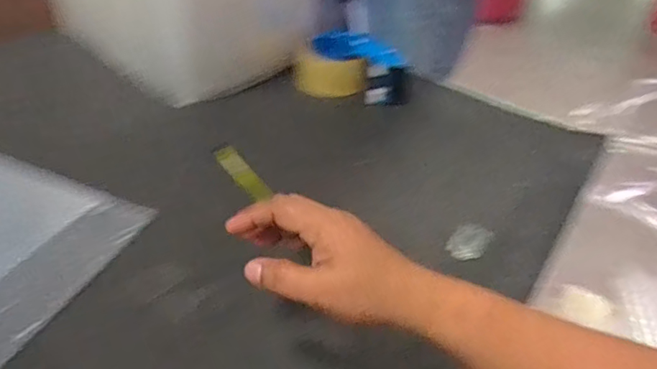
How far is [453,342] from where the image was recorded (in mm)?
288

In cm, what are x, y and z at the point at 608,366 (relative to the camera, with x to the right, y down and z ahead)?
(15.3, 9.9, 27.3)

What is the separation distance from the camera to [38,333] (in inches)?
14.85

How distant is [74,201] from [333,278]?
0.315 meters

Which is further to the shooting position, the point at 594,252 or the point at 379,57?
the point at 594,252

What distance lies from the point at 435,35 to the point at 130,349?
25.49 inches

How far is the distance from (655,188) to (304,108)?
0.702 meters

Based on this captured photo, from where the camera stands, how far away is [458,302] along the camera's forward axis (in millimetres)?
293

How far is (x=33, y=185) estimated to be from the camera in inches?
19.21

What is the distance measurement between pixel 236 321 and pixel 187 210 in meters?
0.129

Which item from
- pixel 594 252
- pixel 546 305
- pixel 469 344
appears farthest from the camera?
pixel 594 252

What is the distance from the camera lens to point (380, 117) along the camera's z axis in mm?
689

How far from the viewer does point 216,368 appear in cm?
38.5

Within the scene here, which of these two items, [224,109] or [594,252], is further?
[594,252]

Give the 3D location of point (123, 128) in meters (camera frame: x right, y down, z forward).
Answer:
(-0.264, -0.072, 0.647)

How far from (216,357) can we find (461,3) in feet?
2.127

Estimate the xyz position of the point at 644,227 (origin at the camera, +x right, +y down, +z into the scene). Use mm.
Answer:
(614, 84, 974)

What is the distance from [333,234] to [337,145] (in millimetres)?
412

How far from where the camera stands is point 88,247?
444 millimetres

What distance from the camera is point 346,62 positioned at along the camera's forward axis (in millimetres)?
698

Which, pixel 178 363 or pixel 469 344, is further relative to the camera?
pixel 178 363

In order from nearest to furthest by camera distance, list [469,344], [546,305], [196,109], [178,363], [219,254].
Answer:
[469,344] → [178,363] → [219,254] → [196,109] → [546,305]

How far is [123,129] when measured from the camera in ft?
2.121
